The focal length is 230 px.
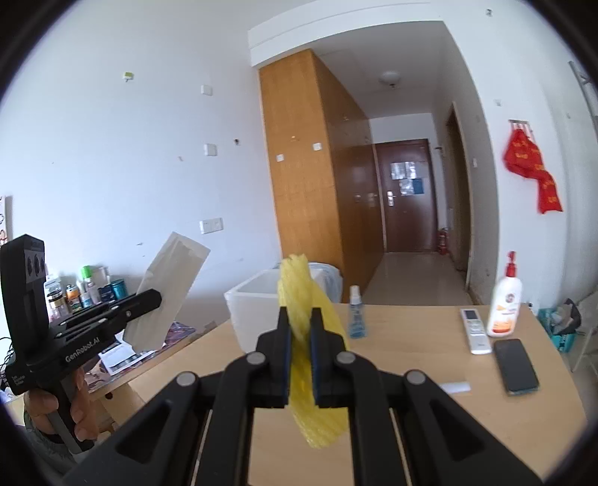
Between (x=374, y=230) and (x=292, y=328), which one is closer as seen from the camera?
(x=292, y=328)

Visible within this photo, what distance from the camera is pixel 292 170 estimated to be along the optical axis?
187.0 centimetres

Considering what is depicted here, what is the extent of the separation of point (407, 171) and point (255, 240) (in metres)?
3.146

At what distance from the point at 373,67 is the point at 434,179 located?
7.529ft

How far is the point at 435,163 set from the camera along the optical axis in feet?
10.620

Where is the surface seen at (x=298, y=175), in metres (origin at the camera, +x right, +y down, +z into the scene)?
(-0.014, -0.672, 1.860)

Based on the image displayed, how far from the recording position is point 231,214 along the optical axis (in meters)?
1.580

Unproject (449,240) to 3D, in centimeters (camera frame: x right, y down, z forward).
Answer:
(248.6, -24.2, 323.4)

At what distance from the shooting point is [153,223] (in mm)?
1047

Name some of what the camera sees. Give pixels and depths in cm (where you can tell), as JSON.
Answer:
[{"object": "small white strip", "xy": [455, 386], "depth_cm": 27.6}, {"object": "small blue spray bottle", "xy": [356, 313], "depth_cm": 50.3}, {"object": "dark phone", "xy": [516, 364]}, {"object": "white pump bottle", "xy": [504, 302]}, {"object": "yellow foam net", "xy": [306, 374]}, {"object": "dark door", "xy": [405, 194], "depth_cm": 366.5}]

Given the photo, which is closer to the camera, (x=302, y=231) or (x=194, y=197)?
(x=194, y=197)

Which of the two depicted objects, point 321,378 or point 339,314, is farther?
point 339,314

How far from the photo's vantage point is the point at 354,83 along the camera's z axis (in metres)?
2.231

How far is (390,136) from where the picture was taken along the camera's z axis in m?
3.508

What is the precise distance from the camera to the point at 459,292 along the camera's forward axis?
2035 millimetres

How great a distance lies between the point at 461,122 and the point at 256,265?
2403 mm

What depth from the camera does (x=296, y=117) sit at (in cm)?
172.1

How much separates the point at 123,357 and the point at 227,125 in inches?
64.55
